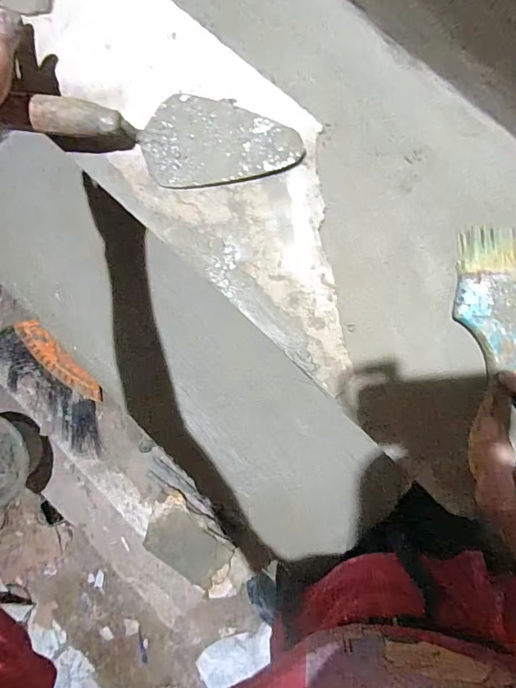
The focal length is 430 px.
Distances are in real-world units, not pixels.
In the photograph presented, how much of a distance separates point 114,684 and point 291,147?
1880 millimetres

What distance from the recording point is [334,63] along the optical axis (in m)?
0.400

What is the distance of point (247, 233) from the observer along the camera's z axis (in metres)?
0.414

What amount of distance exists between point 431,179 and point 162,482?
794mm

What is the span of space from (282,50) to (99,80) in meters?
0.185

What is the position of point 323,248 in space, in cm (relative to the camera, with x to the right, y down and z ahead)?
(6.1, -9.0, 40.3)

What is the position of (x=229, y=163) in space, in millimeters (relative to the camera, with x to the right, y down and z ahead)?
(-27, -173, 412)

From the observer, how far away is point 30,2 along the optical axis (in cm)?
44.0

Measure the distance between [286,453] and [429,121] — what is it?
0.488 meters

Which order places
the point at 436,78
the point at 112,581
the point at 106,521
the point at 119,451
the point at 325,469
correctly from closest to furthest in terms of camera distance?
the point at 436,78, the point at 325,469, the point at 119,451, the point at 106,521, the point at 112,581

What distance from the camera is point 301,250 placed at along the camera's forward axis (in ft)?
1.330

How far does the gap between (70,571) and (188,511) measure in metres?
0.967

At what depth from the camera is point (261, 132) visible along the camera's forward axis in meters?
0.400

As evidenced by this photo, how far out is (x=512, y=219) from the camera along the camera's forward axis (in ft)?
1.196

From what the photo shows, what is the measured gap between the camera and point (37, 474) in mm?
1245

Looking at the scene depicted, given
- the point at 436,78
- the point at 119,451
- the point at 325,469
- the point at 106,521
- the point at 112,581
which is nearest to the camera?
the point at 436,78

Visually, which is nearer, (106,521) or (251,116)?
(251,116)

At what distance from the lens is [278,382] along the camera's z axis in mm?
678

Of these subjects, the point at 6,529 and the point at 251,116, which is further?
the point at 6,529

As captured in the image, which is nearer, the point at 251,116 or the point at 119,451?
the point at 251,116

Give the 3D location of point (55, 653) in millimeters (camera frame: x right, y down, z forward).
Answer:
(-716, 1093, 1519)

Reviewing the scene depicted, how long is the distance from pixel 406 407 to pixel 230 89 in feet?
1.123

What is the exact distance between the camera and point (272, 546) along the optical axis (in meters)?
0.675
